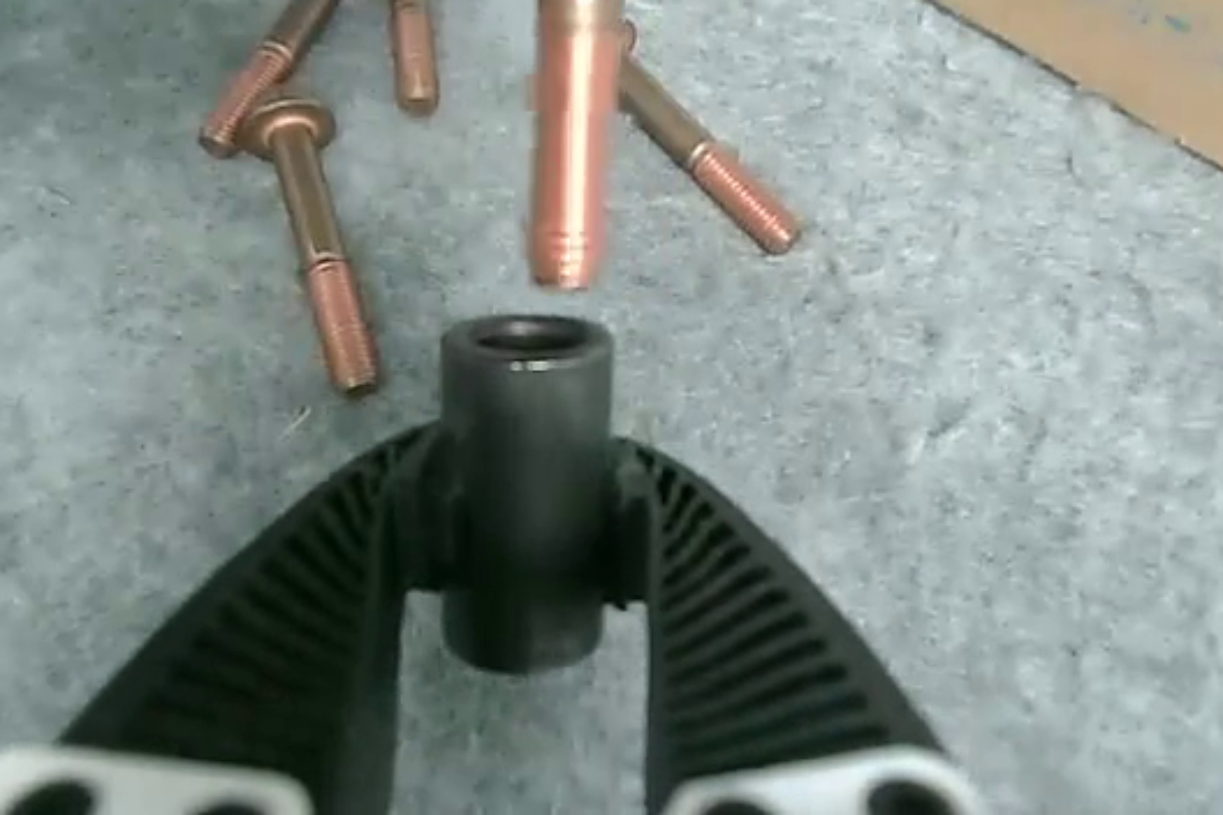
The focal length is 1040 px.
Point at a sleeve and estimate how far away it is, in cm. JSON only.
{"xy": [526, 376], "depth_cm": 10.9}
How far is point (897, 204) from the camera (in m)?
0.244
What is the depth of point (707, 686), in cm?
8.9
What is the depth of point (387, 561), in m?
0.103
